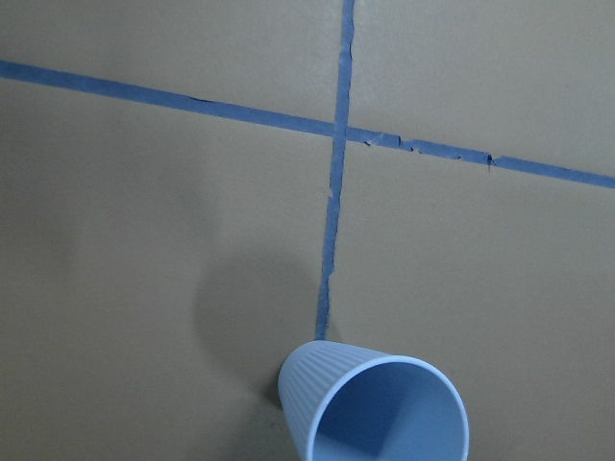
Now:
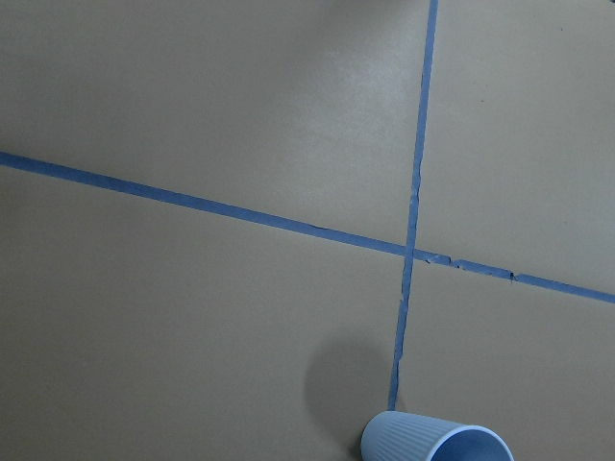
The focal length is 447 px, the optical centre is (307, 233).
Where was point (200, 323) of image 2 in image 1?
[32, 237]
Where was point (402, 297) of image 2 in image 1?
[331, 192]
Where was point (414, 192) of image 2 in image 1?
[345, 47]
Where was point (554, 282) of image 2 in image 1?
[550, 167]
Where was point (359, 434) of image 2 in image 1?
[276, 372]
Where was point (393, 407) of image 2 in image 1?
[322, 336]
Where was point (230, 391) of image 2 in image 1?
[84, 325]
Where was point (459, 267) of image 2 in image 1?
[414, 150]
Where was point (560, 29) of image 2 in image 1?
out of view
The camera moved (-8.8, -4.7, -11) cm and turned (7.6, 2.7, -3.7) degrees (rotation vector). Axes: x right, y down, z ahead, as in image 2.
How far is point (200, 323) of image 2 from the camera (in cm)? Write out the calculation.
Same point in image 1: (32, 237)
Lens distortion: small
With the camera's turn undone = (32, 237) rotated by (-7.6, -2.7, 3.7) degrees = (-2, 278)
Disparity in x = -2 - 200 = -202 px
Pixels from centre = -2 - 307 = -309 px
Depth = (focal length × move right - pixels from centre × move ahead) / disparity = (447 × (-8.8) - (-309) × (-11)) / (-202) = (-3933.6 - 3399) / (-202) = -7332.6 / (-202) = 36.3 cm
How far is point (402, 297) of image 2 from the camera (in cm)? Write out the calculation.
Same point in image 1: (331, 192)
Lens distortion: small
With the camera's turn undone = (331, 192) rotated by (-7.6, -2.7, 3.7) degrees = (311, 252)
Disparity in x = 311 - 402 = -91 px
Pixels from centre = 311 - 307 = 4 px
Depth = (focal length × move right - pixels from centre × move ahead) / disparity = (447 × (-8.8) - 4 × (-11)) / (-91) = (-3933.6 - (-44)) / (-91) = -3889.6 / (-91) = 42.7 cm
